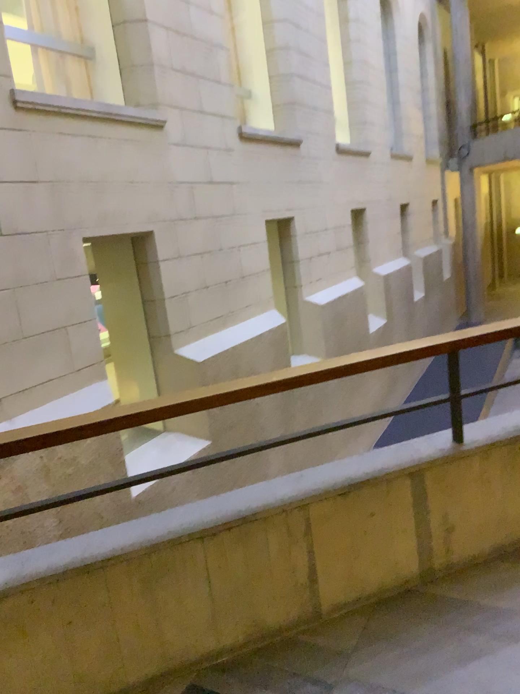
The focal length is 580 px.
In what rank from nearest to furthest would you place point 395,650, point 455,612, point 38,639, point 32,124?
point 38,639
point 395,650
point 455,612
point 32,124

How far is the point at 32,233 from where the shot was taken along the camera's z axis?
15.2ft

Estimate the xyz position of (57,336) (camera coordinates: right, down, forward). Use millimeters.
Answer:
(-1690, -27, 4816)

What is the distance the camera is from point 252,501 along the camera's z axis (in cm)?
207

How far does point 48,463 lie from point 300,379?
9.80ft

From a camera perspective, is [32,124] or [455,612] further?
[32,124]

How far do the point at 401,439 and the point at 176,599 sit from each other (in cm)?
106

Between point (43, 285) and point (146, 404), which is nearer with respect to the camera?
point (146, 404)

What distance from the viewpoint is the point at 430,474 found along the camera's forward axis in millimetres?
2217

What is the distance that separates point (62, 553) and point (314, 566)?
2.87ft

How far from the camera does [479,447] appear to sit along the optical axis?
2330 millimetres

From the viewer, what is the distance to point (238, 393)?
1958 mm

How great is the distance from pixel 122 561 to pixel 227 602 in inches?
16.1

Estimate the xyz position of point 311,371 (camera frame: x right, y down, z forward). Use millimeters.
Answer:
(186, 113, 2029)

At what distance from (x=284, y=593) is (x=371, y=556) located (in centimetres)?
36

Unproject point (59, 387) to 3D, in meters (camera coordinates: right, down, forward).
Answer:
(-1.66, 0.40, 4.80)

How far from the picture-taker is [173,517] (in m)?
2.02

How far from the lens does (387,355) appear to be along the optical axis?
2.15 meters

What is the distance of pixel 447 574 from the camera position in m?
2.29

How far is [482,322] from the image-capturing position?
2.35 metres

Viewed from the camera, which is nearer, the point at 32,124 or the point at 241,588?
the point at 241,588

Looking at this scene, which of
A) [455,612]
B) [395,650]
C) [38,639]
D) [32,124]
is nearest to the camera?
[38,639]

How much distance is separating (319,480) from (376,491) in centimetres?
21
